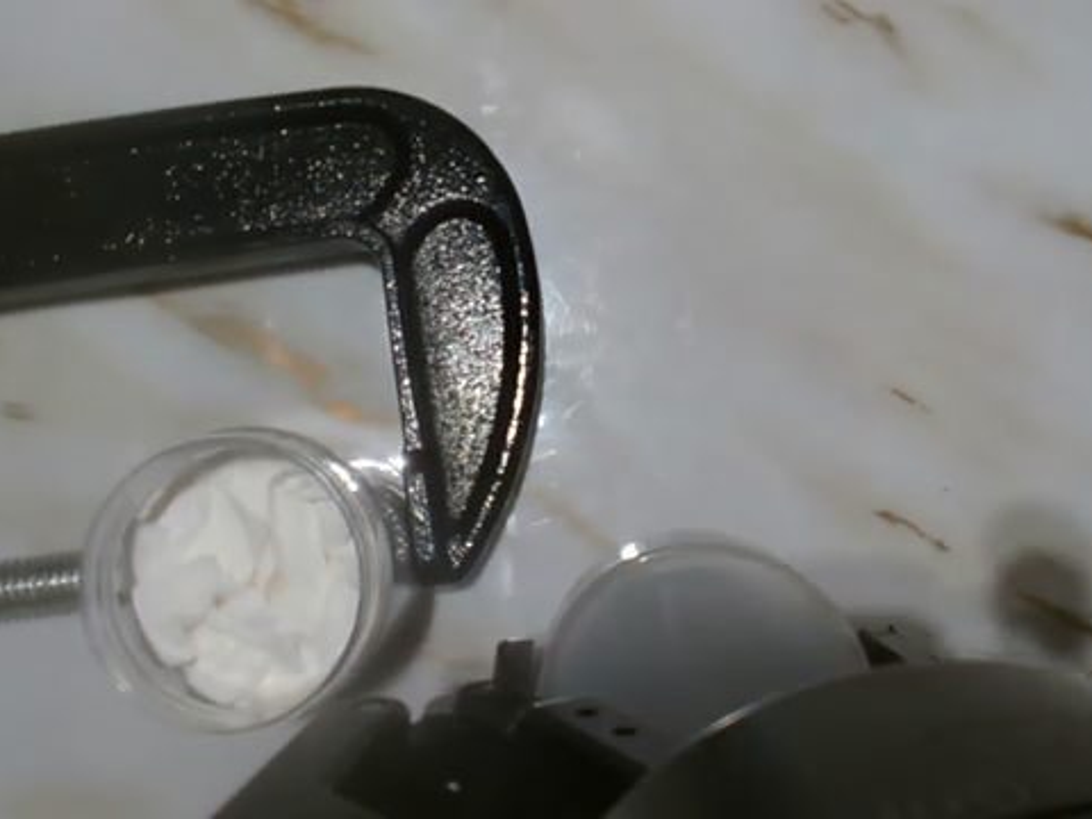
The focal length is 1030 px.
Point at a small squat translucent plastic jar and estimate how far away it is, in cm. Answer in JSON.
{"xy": [180, 465], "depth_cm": 23.6}
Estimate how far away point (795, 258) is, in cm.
29.3
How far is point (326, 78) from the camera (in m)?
0.30
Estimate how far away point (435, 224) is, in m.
0.28
